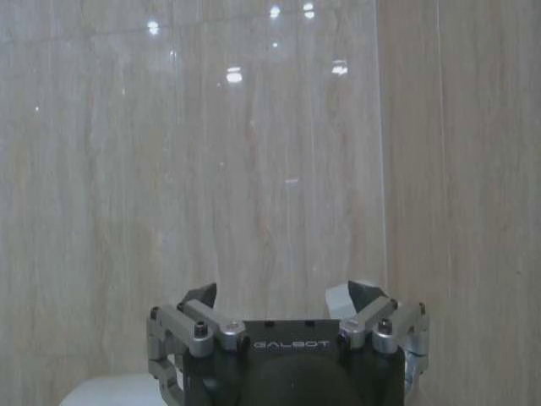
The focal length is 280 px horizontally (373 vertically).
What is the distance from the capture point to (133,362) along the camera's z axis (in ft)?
2.20

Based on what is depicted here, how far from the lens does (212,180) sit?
660mm

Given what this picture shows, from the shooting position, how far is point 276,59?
64.8cm

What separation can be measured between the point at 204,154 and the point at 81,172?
0.32 meters

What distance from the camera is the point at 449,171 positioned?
385 millimetres

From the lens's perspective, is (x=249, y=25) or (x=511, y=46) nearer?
(x=511, y=46)

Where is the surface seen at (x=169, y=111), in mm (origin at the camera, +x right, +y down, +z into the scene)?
(-257, -176, 664)

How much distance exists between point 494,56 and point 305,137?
1.266 ft

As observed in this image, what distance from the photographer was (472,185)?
33.9cm

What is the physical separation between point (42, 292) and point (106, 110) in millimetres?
380

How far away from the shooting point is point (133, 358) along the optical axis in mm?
670

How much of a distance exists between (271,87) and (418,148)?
13.36 inches

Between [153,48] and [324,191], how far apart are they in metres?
0.49

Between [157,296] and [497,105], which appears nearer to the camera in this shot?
[497,105]

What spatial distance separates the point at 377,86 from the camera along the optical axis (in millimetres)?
634

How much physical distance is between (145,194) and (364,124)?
0.54 meters

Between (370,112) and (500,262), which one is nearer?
(500,262)

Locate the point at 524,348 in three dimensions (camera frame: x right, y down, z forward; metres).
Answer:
(0.246, 0.104, 0.273)

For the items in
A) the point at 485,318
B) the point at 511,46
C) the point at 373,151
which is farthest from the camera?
the point at 373,151

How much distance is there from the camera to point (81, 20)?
67.8 centimetres

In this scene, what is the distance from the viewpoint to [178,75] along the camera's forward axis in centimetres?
66.2

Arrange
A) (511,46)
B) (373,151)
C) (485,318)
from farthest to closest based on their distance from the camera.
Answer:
1. (373,151)
2. (485,318)
3. (511,46)

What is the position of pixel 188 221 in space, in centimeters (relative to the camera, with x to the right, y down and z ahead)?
(-21.1, 2.4, 66.5)
